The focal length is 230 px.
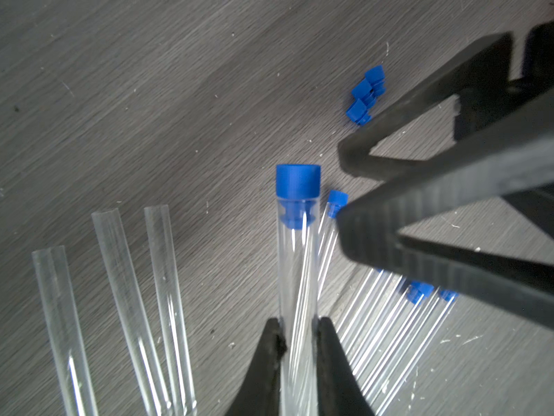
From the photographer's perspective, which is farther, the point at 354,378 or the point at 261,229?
the point at 261,229

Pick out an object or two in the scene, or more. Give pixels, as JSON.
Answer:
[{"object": "clear test tube", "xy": [298, 269]}, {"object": "blue stopper", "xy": [298, 182]}]

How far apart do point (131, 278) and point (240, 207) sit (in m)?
0.092

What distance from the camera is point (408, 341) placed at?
195 mm

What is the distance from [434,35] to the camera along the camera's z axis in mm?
206

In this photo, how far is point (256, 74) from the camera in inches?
7.58

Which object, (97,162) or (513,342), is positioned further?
(513,342)

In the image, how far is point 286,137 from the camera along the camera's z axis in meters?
0.193

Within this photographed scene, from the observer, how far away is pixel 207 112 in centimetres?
18.9

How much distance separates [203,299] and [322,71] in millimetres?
201

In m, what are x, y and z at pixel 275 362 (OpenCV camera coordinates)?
(0.000, 0.040, 0.065)

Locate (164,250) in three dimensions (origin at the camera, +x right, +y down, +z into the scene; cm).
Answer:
(-8.5, 3.0, 18.3)

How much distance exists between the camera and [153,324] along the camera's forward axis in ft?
0.593

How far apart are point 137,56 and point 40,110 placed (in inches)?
3.11

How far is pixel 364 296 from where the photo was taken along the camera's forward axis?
0.193 meters

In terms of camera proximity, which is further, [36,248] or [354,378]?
[36,248]

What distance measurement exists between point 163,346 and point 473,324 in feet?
0.864

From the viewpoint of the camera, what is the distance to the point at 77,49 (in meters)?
0.183
